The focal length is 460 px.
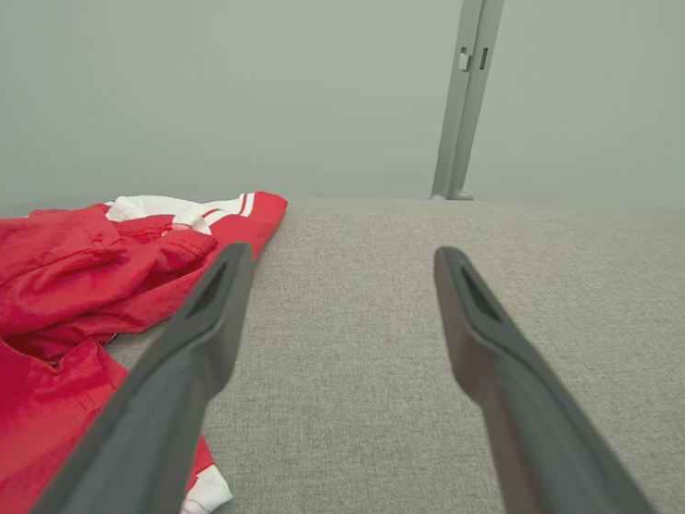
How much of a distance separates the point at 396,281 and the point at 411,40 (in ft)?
1.600

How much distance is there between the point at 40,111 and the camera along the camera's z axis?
0.689m

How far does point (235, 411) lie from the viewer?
246mm

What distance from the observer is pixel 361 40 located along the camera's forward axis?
677 mm

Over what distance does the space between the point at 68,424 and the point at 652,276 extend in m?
0.436

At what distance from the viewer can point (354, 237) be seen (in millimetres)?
409

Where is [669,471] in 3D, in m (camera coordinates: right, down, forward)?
(0.169, 0.111, 0.238)

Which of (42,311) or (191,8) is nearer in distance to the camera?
(42,311)

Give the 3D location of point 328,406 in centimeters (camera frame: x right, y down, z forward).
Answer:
(-0.8, 8.2, 25.4)

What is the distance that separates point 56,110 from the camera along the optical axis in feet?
2.265

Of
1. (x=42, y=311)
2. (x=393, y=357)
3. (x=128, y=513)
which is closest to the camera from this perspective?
(x=128, y=513)

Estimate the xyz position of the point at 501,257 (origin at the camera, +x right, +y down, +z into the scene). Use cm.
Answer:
(13.6, 0.0, 39.5)

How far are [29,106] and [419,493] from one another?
79.5 centimetres

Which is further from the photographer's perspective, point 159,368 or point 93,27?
point 93,27

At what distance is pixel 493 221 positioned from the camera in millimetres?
462

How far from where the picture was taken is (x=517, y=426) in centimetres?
6.8

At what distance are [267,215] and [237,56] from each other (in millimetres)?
386

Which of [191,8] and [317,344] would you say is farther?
[191,8]

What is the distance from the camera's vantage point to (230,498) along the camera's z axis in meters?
0.207

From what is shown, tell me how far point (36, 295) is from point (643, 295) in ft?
1.389

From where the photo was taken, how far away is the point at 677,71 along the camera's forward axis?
755 millimetres

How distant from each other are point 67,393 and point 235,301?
212 mm

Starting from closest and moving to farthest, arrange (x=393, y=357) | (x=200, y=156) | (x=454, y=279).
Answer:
(x=454, y=279) < (x=393, y=357) < (x=200, y=156)
